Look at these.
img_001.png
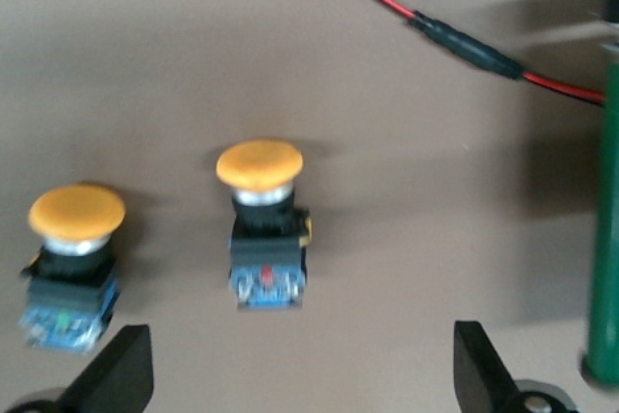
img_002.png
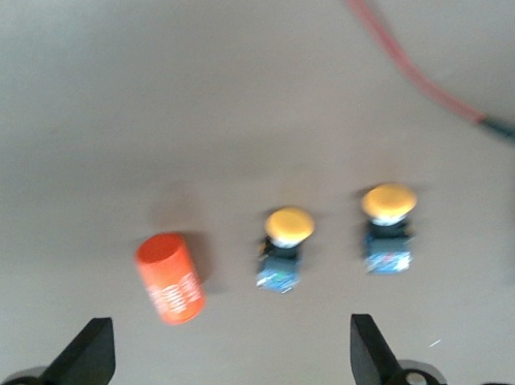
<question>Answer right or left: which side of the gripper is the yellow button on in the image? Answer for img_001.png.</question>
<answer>left</answer>
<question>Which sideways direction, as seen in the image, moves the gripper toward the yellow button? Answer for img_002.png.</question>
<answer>right</answer>
